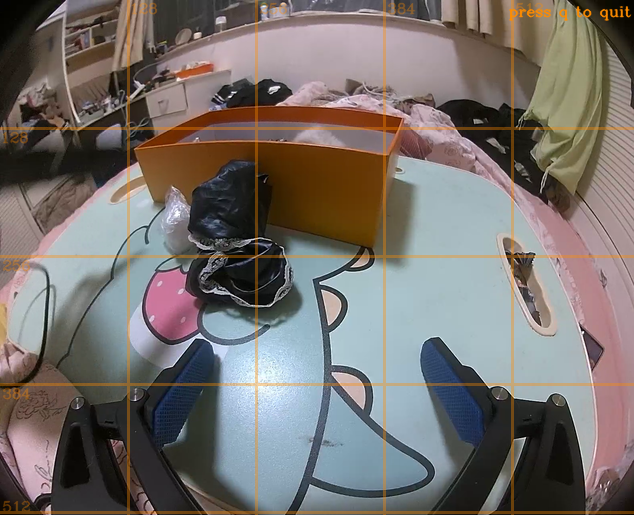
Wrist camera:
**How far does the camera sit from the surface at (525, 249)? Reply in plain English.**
Roughly 6in from the viewpoint.

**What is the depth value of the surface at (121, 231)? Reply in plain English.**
The surface at (121, 231) sits about 8in away.

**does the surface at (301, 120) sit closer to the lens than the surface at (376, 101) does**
Yes

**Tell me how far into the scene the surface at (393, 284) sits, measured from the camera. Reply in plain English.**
The surface at (393, 284) sits about 5in away.

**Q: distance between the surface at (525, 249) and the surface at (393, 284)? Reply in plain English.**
I get 6in.

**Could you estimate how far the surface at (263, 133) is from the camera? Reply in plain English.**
Roughly 10in from the viewpoint.

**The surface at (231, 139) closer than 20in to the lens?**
Yes

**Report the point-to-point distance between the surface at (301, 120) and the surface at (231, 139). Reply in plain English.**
Best guess: 4in.

